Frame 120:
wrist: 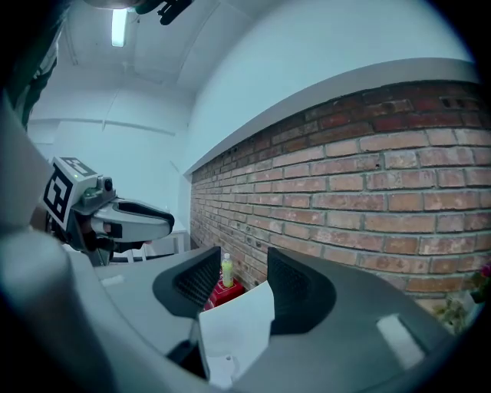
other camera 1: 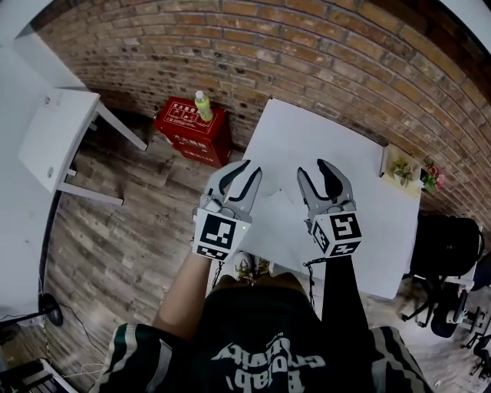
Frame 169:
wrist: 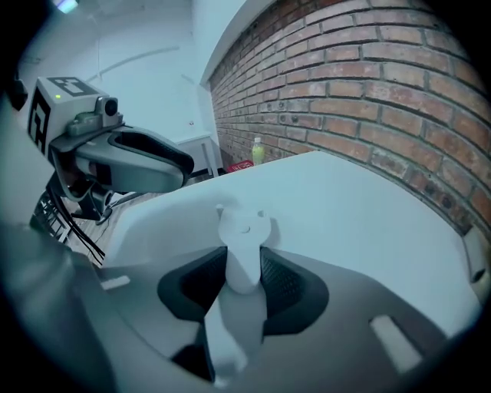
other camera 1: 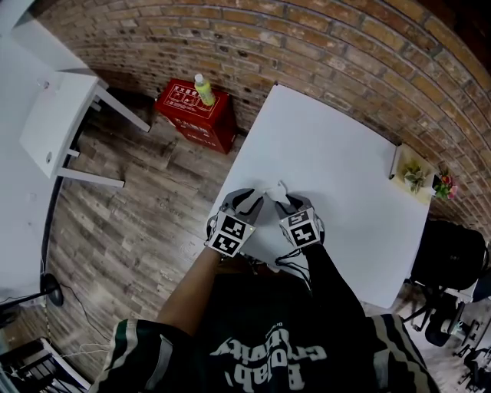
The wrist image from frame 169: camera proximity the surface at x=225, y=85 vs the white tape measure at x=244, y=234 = the white tape measure at x=244, y=234
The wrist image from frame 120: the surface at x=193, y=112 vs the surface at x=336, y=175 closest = the surface at x=336, y=175
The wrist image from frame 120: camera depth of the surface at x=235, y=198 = 75.3 cm
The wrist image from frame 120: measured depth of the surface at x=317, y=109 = 35.7 cm
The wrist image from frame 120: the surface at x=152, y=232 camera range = 11.7 cm
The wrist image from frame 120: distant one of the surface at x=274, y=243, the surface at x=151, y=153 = the surface at x=151, y=153
